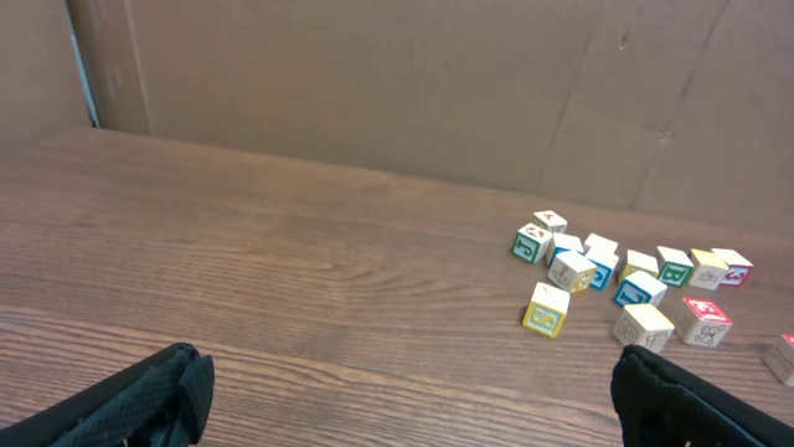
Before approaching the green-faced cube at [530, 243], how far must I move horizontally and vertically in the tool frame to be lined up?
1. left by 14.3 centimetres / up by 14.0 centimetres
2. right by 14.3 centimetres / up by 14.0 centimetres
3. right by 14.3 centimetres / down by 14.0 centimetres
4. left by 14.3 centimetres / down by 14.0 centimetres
3
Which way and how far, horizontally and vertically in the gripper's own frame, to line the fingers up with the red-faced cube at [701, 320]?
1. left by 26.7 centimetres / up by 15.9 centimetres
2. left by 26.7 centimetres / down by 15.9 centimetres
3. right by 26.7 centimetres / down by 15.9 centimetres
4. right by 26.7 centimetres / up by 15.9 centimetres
3
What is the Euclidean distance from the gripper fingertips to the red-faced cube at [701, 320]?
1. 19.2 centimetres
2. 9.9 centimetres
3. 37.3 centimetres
3
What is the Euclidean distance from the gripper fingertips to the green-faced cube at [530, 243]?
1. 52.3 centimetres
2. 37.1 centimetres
2
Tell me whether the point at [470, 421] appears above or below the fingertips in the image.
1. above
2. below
2
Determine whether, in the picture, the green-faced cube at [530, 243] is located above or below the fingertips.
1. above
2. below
1
